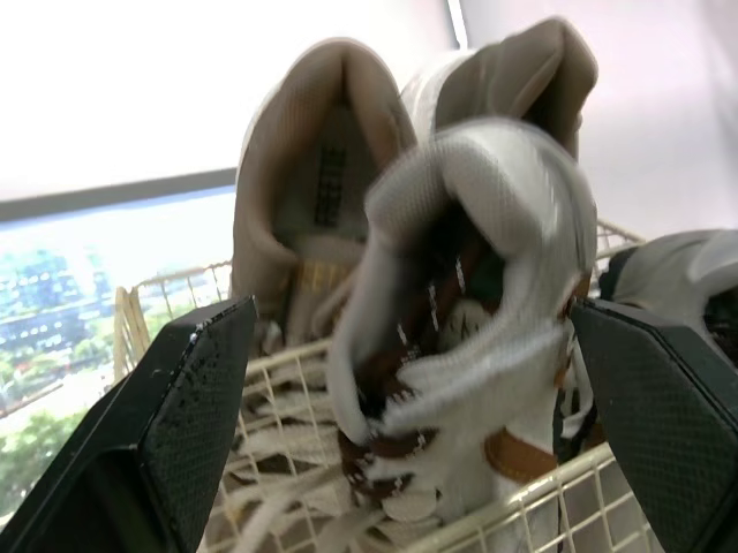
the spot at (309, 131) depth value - 16.1 cm.
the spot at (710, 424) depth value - 6.1 cm.
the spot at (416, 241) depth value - 10.1 cm.
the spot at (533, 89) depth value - 18.9 cm.
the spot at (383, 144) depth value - 16.6 cm.
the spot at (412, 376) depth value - 9.3 cm.
